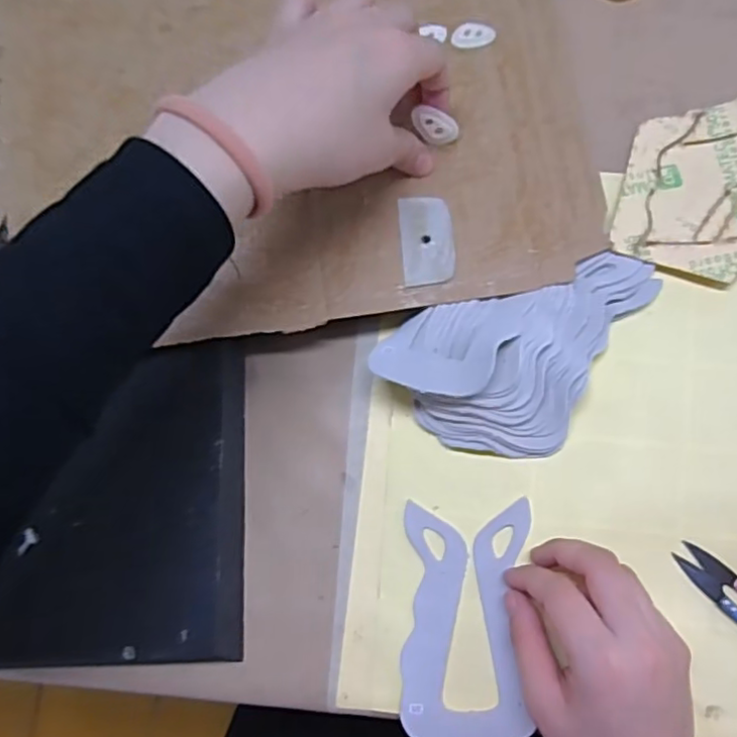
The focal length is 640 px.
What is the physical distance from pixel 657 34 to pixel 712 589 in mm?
329

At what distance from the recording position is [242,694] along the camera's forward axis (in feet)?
1.11

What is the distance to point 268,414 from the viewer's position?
0.38 meters

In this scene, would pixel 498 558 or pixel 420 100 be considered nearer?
pixel 498 558

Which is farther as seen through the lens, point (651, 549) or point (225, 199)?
point (651, 549)

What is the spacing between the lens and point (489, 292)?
357 millimetres

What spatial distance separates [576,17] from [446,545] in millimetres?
324

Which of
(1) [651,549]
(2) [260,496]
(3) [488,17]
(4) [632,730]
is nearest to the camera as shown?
(4) [632,730]

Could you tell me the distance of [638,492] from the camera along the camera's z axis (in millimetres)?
324

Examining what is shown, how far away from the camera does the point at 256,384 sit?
0.39 meters

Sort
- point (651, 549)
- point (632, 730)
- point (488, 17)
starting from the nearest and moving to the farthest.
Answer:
point (632, 730) → point (651, 549) → point (488, 17)

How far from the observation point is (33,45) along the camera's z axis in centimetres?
44.4

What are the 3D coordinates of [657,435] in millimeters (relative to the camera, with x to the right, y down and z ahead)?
(160, 38, 328)

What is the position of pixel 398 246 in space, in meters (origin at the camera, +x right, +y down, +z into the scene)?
(0.021, -0.063, 0.372)

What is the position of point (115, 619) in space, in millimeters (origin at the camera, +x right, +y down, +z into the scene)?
(-124, 131, 337)

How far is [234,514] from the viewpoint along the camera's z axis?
0.36 meters

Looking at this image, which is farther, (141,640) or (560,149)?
(560,149)

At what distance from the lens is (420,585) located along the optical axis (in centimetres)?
33.7

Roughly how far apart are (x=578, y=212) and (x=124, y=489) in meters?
0.29

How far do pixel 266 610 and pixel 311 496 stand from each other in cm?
6.6

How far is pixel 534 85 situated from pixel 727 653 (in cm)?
34.1

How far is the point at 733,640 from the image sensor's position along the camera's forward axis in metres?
0.29

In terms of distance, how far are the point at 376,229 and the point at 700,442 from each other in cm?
21.5
